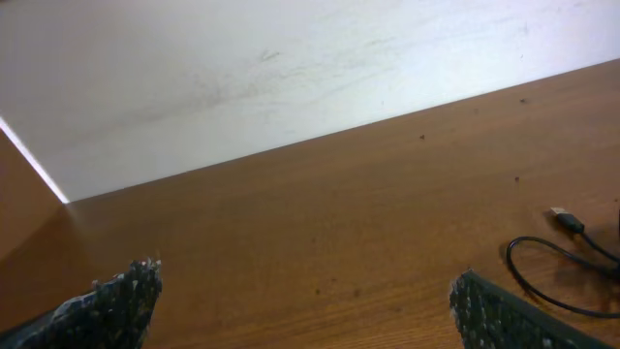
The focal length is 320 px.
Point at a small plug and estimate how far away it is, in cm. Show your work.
Location: (569, 222)
Edge pixels: (551, 207), (582, 232)
Size in pixels = sqrt((582 - 551)^2 + (232 - 207)^2) = 40 px
Real size: about 3.7 cm
Distance = focal length * real size / size in pixels = 320 * 3.7 / 40 = 29.6 cm
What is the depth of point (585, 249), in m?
0.273
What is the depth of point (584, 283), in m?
0.249
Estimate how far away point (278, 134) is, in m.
0.629
